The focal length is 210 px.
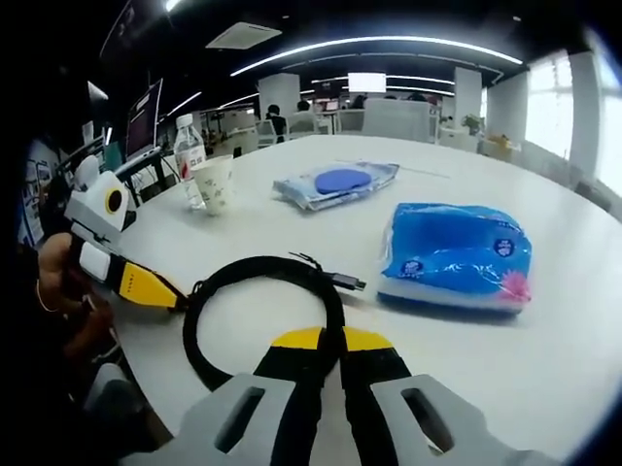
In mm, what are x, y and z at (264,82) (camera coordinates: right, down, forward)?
(-1705, -4010, 4022)

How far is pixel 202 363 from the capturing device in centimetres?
10.2

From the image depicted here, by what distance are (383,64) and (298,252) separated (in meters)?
5.658

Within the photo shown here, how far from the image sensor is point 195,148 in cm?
27.1

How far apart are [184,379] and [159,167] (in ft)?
2.701

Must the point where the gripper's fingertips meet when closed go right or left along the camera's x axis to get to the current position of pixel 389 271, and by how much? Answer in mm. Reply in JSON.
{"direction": "right", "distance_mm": 30}

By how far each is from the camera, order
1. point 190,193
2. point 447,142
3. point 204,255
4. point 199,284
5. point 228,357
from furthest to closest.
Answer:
point 447,142 > point 190,193 > point 204,255 > point 199,284 > point 228,357

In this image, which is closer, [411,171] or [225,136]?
[411,171]

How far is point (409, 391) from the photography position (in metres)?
0.052

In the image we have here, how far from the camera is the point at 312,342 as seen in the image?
0.091 meters

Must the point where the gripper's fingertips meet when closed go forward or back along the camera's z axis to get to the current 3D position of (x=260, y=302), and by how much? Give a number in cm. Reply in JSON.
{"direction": "forward", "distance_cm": 2.9}

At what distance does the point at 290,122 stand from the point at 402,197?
3047mm

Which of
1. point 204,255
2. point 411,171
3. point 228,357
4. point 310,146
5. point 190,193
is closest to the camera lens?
point 228,357

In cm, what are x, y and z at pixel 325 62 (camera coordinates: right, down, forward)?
(-14.1, -440.2, 382.1)

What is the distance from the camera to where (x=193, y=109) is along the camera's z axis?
3.760 meters

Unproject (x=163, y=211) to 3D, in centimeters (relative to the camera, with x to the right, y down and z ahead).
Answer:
(-36.5, -5.6, 33.9)

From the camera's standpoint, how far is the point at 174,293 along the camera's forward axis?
13.5cm

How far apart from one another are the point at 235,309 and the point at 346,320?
9.0 cm

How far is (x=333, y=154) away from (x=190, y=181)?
1.366 ft

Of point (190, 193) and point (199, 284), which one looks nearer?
point (199, 284)

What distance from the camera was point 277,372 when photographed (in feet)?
0.207

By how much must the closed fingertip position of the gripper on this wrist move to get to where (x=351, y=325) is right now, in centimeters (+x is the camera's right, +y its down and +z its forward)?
(0.3, 0.8, 1.0)

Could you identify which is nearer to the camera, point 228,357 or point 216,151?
point 228,357

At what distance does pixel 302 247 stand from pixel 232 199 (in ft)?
0.530

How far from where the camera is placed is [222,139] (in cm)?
441.2

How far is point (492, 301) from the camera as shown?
112mm

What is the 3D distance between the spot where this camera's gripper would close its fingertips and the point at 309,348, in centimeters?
4.8
